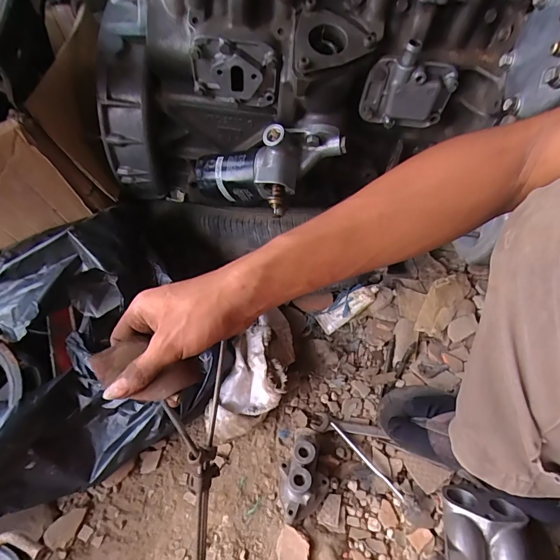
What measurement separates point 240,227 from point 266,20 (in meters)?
0.30

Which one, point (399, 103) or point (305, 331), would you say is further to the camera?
point (305, 331)

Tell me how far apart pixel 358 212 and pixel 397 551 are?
19.15 inches

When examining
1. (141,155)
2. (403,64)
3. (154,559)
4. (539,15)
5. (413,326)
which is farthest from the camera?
(413,326)

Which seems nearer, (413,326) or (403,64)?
(403,64)

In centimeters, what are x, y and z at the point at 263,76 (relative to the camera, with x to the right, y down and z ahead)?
(-2.1, -26.6, 48.8)

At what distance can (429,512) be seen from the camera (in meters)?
0.52

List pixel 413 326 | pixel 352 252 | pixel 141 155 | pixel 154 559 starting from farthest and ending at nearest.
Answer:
pixel 413 326 > pixel 141 155 > pixel 154 559 > pixel 352 252

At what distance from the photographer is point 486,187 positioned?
0.28 meters

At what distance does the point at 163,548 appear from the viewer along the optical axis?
0.53 meters

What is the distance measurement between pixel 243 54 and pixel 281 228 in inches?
10.53

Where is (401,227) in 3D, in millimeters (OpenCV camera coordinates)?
(94, -41, 290)

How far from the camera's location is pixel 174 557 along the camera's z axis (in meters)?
0.52

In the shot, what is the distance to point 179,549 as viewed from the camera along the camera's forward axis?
52.1 centimetres

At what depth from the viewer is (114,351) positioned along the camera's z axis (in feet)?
0.98

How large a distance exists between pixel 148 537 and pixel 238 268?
479mm

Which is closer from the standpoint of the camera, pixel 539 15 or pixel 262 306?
pixel 262 306

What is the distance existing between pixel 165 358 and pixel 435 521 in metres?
0.47

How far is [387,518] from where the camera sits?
0.53 m

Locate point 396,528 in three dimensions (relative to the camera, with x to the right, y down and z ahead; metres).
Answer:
(0.164, 0.350, 0.525)

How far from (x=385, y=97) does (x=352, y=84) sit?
0.06 metres

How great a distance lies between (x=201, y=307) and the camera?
0.28m

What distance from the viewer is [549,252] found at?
0.23 metres
